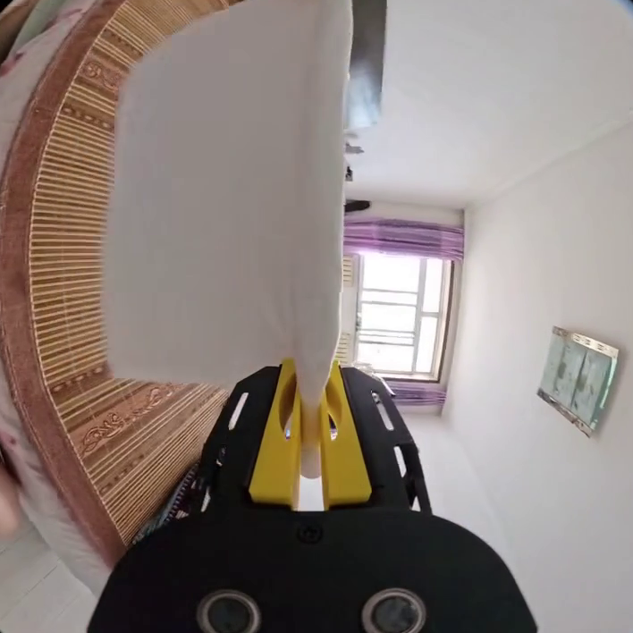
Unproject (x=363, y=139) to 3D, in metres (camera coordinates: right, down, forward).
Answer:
(0.487, -1.837, 2.255)

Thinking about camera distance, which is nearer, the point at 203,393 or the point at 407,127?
the point at 203,393

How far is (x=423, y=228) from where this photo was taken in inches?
153.65

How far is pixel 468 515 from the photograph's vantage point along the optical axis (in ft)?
6.674

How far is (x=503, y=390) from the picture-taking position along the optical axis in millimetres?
2471

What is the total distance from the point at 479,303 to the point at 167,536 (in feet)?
13.375

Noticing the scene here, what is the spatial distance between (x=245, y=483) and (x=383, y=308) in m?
4.546

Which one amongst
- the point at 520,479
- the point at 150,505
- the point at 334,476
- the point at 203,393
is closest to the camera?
the point at 334,476

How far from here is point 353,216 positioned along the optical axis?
161.25 inches

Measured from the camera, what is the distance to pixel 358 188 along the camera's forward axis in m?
3.552

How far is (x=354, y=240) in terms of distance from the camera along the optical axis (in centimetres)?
410.4

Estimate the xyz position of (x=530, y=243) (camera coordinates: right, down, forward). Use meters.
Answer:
(2.322, -0.827, 2.111)

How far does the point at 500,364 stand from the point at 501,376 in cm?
15.9

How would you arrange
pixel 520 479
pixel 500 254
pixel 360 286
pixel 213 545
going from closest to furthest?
pixel 213 545 < pixel 520 479 < pixel 500 254 < pixel 360 286

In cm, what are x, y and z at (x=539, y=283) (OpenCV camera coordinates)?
(228.4, -37.0, 198.9)

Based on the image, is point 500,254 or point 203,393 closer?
point 203,393

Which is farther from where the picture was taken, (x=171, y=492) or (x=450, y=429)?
(x=450, y=429)

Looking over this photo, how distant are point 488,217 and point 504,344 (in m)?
1.813

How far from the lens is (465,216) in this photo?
12.168 feet

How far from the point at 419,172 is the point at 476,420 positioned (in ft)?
11.255

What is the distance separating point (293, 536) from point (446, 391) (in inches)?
194.95

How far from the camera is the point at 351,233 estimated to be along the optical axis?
409.0 cm

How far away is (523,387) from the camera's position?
211.4 centimetres
